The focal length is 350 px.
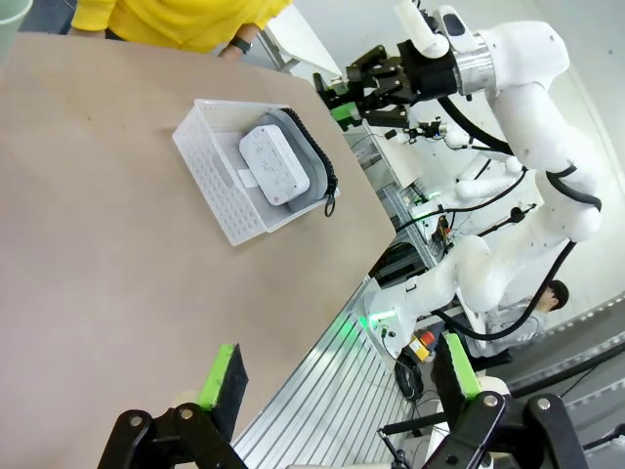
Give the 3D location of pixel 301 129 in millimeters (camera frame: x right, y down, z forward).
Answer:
(-22, -201, 622)

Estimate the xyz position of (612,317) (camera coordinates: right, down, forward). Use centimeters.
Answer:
(331.7, 85.2, 283.8)

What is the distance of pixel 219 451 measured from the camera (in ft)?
0.254

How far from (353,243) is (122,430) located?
76.5 cm

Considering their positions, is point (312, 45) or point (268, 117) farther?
point (312, 45)

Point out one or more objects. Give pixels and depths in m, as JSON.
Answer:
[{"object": "basket", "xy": [210, 171], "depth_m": 0.474}]

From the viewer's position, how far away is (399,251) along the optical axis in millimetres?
2347

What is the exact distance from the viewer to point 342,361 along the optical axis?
834mm

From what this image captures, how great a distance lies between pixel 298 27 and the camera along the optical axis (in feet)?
4.575

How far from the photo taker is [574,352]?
112.70 inches

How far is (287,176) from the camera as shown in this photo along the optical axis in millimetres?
586

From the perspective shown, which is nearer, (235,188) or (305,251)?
(235,188)

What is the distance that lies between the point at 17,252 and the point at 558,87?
3.953 meters

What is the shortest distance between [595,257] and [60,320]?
4.191 metres

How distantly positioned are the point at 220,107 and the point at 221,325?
32.3 cm

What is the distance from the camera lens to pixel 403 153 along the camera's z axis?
2.297 meters

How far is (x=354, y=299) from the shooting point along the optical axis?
0.998 meters

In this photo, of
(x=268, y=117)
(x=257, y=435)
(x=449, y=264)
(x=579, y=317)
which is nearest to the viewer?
(x=257, y=435)
